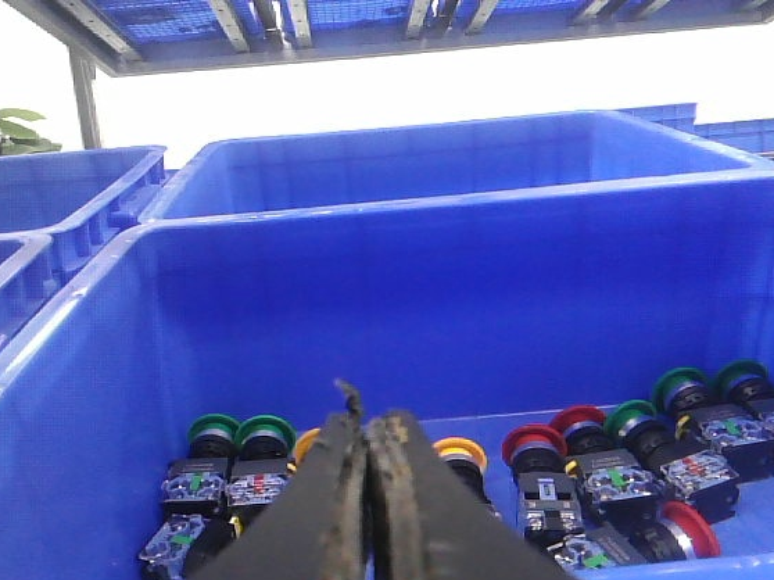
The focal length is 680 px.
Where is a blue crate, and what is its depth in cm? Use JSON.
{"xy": [587, 146], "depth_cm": 73.8}
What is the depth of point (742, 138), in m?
1.843
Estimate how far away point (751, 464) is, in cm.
39.7
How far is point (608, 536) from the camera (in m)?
0.337
